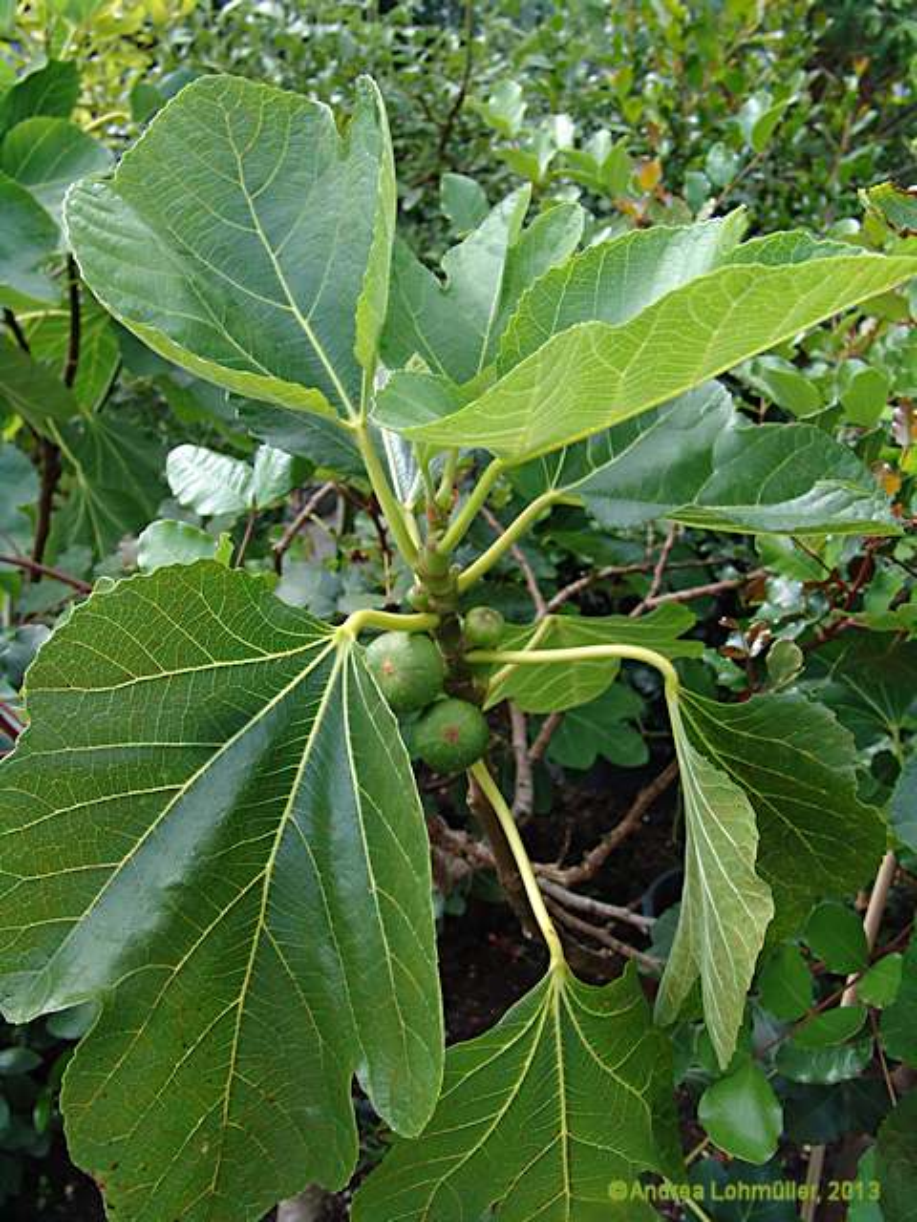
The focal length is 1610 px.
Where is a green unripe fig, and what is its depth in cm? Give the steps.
Location: (405, 669)
Edge pixels: (383, 634), (428, 703)
Size in the image = sqrt((428 - 383)^2 + (703 - 634)^2) = 82 px
True size ≈ 3.0 cm
Depth = focal length * true size / size in the image = 1610 * 3.0 / 82 = 58.9 cm
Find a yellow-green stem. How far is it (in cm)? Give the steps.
Location: (520, 862)
Edge pixels: (480, 760), (564, 967)
Size in the image = sqrt((564 - 480)^2 + (967 - 760)^2) = 223 px
True size ≈ 8.8 cm
Depth = focal length * true size / size in the image = 1610 * 8.8 / 223 = 63.5 cm
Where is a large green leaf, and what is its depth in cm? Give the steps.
Location: (717, 474)
Edge pixels: (518, 470), (877, 485)
Size in the image = sqrt((877 - 518)^2 + (485 - 470)^2) = 359 px
True size ≈ 13.8 cm
Depth = focal length * true size / size in the image = 1610 * 13.8 / 359 = 61.9 cm
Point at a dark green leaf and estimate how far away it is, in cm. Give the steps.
Location: (713, 896)
Edge pixels: (698, 697), (721, 1064)
Size in the image = sqrt((721 - 698)^2 + (1064 - 697)^2) = 368 px
True size ≈ 12.6 cm
Depth = focal length * true size / size in the image = 1610 * 12.6 / 368 = 55.1 cm
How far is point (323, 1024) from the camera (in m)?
0.56
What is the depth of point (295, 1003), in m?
0.56
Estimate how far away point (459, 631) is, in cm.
63.2
